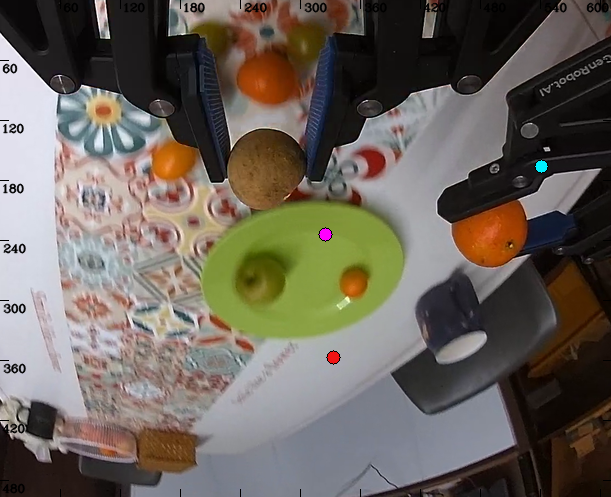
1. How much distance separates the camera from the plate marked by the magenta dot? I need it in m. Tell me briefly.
0.333 m.
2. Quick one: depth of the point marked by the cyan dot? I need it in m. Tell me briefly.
0.097 m, roughly.
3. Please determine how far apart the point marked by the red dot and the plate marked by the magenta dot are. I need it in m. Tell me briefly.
~0.287 m
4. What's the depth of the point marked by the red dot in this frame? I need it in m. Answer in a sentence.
I'd estimate 0.542 m.
